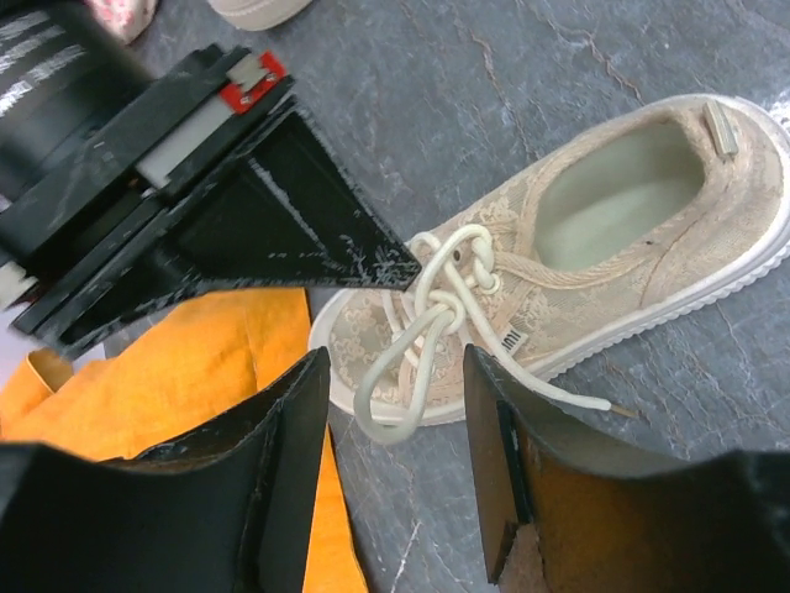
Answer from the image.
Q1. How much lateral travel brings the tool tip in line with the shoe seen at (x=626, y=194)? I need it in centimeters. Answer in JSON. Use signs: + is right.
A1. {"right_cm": 8.8}

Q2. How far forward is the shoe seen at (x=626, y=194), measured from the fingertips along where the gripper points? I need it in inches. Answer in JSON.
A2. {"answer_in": 2.7}

